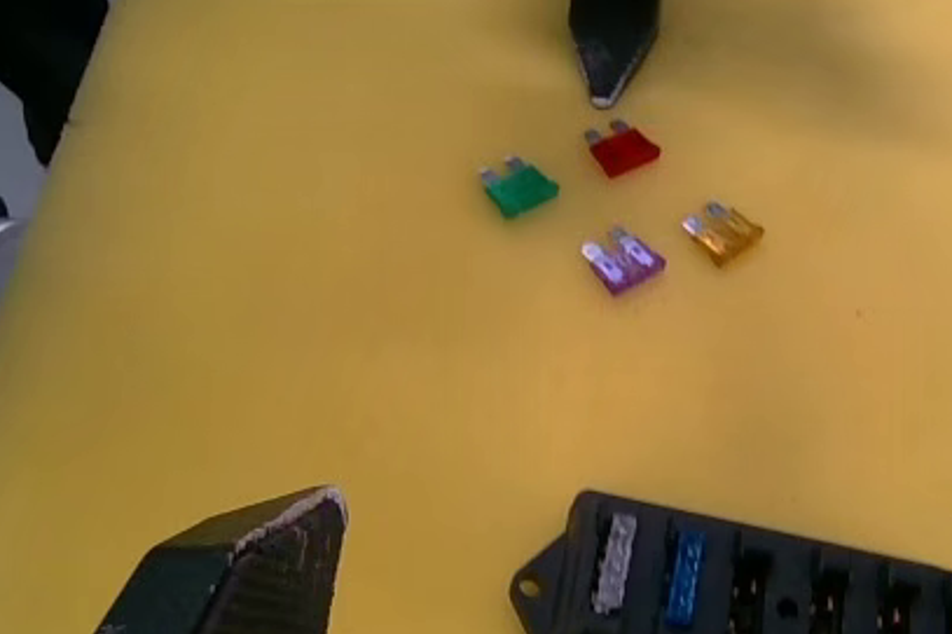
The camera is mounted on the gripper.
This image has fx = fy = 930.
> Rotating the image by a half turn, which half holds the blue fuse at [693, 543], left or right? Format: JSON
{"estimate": "left"}
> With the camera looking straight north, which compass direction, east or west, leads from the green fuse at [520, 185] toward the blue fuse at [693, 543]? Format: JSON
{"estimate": "east"}
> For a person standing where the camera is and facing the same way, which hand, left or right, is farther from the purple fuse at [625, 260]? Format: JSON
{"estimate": "left"}
